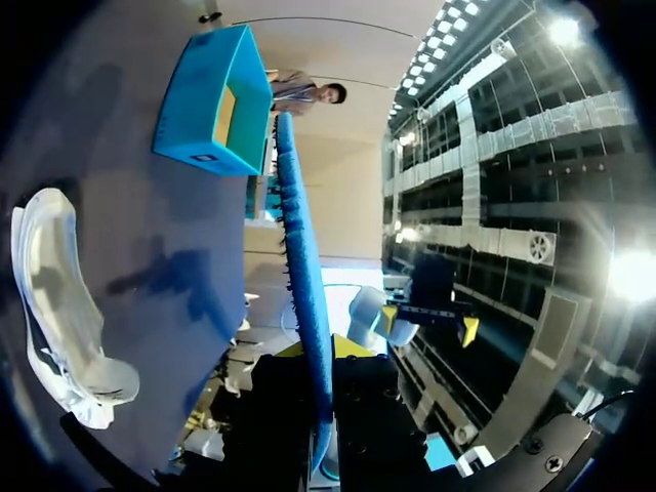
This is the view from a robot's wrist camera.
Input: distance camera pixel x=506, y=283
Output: 3.01 m
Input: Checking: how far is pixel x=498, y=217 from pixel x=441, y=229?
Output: 1.67 m
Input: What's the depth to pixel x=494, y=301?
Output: 3.26 m
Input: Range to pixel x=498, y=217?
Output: 3.16 m
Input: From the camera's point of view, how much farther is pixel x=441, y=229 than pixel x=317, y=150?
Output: 2.31 m
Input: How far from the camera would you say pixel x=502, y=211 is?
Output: 3.04 m
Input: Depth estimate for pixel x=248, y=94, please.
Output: 0.56 m
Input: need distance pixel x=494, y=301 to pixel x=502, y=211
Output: 1.77 m
